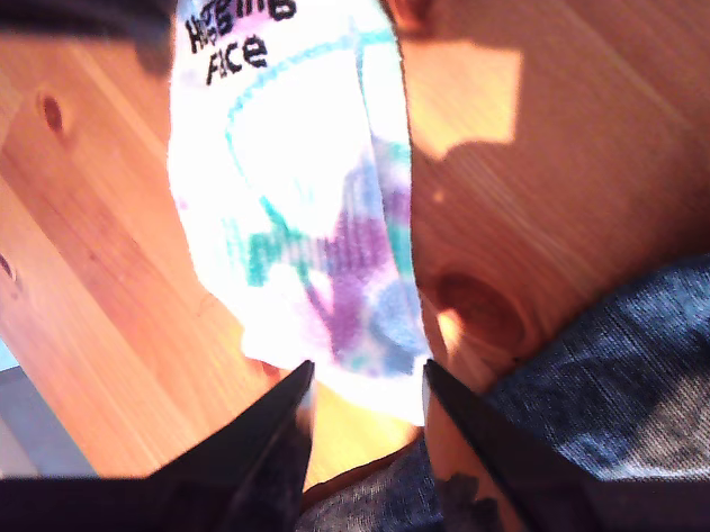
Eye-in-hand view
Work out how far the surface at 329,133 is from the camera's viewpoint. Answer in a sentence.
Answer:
Measured from the camera, the surface at 329,133 is 16.2cm away.
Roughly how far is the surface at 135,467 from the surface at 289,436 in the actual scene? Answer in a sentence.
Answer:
The surface at 289,436 lies at a distance from the surface at 135,467 of about 22.2cm.
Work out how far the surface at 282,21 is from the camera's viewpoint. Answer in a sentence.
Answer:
The surface at 282,21 lies at roughly 15.2cm from the camera.
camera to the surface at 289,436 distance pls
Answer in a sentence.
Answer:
The depth of the surface at 289,436 is 10.1cm.
